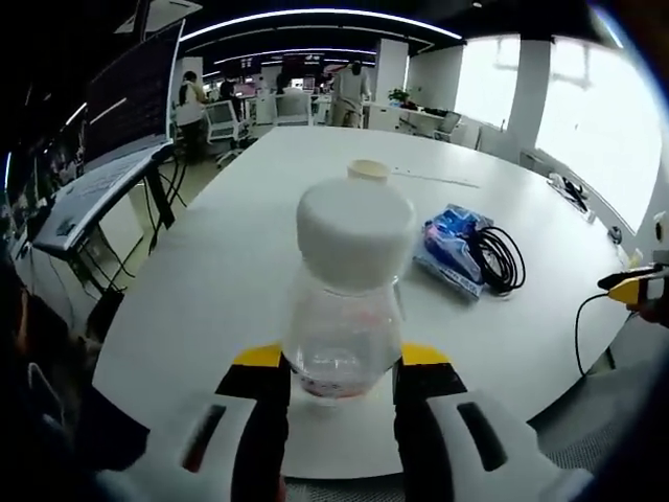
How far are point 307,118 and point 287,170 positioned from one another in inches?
88.70

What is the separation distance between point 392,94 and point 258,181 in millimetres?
3680

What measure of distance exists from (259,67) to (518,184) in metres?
3.52

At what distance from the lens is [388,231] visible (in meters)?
0.05

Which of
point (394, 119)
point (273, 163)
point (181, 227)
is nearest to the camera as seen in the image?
point (181, 227)

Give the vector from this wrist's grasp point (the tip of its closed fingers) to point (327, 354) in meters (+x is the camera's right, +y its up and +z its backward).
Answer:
(-0.002, 0.012, 0.049)

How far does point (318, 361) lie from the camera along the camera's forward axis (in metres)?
0.08

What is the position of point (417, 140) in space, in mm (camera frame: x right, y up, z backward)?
(361, 510, -909)

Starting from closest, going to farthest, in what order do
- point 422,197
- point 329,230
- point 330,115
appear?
1. point 329,230
2. point 422,197
3. point 330,115

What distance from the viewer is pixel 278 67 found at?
244.8 cm

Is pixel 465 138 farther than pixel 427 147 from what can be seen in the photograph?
Yes

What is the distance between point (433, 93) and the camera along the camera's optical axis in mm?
4061

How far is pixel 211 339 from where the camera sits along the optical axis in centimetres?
19.0

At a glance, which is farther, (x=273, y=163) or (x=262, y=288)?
(x=273, y=163)

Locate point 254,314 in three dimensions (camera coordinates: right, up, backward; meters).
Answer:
(-0.094, -0.071, -0.220)

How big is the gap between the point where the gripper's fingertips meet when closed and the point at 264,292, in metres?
0.15

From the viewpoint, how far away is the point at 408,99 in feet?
9.89

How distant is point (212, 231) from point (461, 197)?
54.3 cm

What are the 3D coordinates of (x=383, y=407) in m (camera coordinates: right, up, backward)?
(0.037, -0.140, -0.156)

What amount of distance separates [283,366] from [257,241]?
25.5cm

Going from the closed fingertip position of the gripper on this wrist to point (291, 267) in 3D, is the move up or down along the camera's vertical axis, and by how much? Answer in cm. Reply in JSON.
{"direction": "up", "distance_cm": 2.7}

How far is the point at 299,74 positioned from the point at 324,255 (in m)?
3.45

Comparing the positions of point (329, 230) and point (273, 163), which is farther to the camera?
point (273, 163)

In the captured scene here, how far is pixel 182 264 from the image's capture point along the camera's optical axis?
0.26 metres

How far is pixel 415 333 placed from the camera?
0.706 feet

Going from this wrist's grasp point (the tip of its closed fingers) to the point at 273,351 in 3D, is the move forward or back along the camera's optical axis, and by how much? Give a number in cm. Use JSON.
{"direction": "back", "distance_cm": 3.2}

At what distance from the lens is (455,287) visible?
24.3cm
